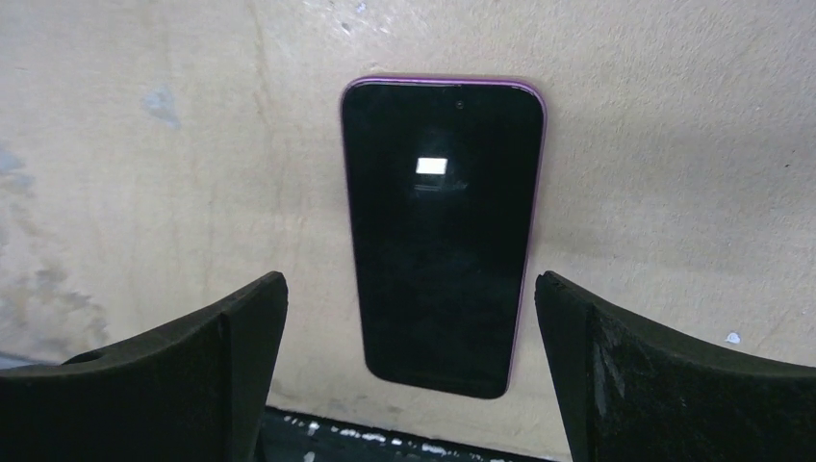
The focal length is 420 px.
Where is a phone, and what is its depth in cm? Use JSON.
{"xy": [443, 135], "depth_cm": 14.7}
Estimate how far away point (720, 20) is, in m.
0.119
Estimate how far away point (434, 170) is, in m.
0.154
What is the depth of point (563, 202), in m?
0.155
